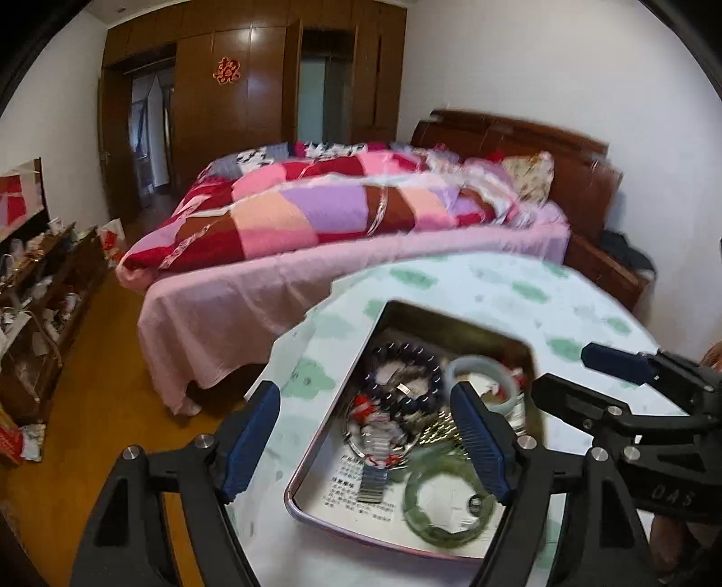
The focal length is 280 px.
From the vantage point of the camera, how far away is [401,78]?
2.526 meters

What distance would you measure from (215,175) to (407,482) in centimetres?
161.9

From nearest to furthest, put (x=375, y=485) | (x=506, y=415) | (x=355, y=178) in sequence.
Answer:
(x=375, y=485)
(x=506, y=415)
(x=355, y=178)

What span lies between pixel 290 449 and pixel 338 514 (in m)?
0.063

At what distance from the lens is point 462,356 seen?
0.265 metres

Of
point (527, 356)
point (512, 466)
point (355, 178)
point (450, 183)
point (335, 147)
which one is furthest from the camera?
point (335, 147)

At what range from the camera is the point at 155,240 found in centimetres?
60.1

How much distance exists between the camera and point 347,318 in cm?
29.4

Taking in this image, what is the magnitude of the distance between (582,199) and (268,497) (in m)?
1.808

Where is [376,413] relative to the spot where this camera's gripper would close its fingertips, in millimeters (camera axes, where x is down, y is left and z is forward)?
(33, -9, 45)

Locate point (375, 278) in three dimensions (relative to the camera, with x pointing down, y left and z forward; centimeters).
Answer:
(-4.2, -1.5, 35.9)

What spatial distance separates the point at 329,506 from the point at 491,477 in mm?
113

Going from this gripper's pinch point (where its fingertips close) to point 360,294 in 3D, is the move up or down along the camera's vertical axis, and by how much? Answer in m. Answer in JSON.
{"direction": "up", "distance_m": 0.055}

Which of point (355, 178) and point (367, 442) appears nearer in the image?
point (367, 442)

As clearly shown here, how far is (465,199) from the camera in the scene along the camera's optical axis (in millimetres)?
1051

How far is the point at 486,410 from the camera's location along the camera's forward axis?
0.297ft

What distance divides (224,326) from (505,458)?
74.5cm

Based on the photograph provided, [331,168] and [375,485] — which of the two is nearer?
[375,485]

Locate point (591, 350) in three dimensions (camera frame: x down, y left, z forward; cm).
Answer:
(2.6, -15.3, 13.9)

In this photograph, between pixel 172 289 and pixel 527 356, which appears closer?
pixel 527 356

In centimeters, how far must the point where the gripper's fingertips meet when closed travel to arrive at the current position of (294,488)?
7.0

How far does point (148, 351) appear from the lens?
590mm

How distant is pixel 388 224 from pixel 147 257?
0.725 m

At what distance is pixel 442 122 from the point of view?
2084 millimetres

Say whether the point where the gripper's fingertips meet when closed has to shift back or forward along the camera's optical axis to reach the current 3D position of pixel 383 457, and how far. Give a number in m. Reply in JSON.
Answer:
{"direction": "forward", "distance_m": 0.024}

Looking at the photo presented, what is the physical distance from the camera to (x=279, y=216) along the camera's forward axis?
2.322 feet

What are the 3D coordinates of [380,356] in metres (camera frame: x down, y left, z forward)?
(0.039, -0.014, 0.240)
